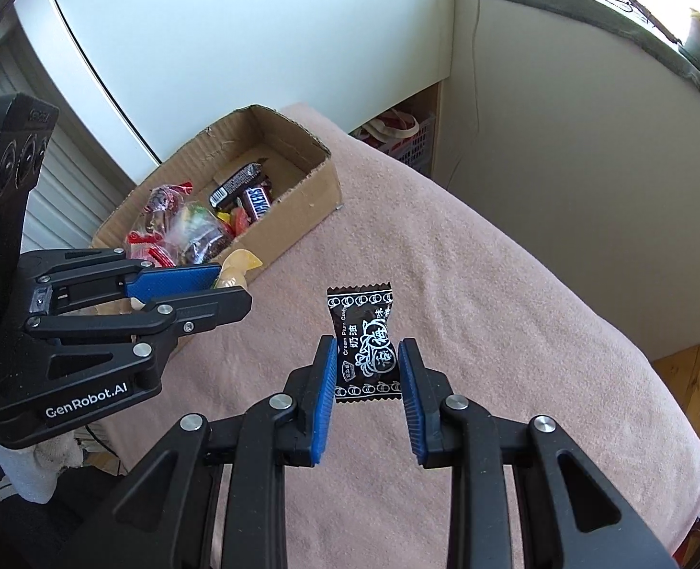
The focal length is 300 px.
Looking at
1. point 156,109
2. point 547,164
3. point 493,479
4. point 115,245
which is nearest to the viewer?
point 493,479

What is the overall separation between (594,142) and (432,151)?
50.7 centimetres

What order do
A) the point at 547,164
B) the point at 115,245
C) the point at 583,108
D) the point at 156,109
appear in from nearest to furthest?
1. the point at 156,109
2. the point at 115,245
3. the point at 583,108
4. the point at 547,164

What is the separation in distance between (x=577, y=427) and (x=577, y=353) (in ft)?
0.208

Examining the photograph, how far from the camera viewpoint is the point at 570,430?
165 mm

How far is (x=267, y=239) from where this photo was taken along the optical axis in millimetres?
229

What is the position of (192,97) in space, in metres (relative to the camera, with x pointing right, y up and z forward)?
(-0.195, 0.221, 0.265)

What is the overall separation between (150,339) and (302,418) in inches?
2.57

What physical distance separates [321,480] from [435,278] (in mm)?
184

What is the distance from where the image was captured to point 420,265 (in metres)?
0.237

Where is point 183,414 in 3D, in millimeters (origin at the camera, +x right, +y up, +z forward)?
(-152, -118, 217)

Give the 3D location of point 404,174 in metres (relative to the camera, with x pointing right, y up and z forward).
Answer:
(0.054, 0.109, 0.275)

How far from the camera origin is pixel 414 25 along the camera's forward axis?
373 millimetres

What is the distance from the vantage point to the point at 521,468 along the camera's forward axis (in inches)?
2.40

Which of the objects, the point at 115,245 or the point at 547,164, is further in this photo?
the point at 547,164

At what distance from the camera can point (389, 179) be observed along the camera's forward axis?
0.274 m

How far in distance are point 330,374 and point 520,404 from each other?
0.556ft

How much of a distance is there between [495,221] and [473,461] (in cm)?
84.8

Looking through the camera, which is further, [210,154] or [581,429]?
[210,154]

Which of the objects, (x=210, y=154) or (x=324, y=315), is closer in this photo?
(x=324, y=315)

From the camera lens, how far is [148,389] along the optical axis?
0.268 feet

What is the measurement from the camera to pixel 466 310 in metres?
0.219

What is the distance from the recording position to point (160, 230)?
0.228 m
